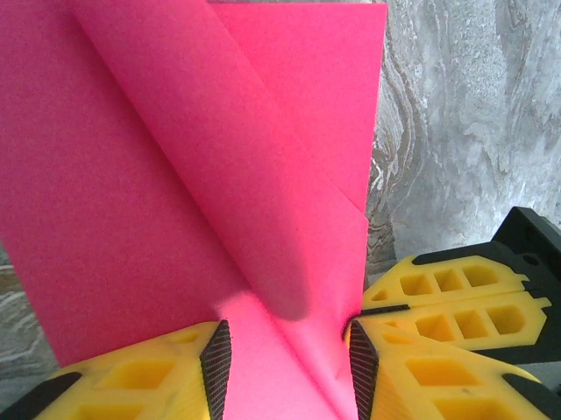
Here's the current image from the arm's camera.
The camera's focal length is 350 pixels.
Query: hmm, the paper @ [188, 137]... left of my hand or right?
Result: left
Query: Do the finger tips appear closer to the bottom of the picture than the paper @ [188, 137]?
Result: yes
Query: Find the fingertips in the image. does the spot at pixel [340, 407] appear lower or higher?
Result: lower
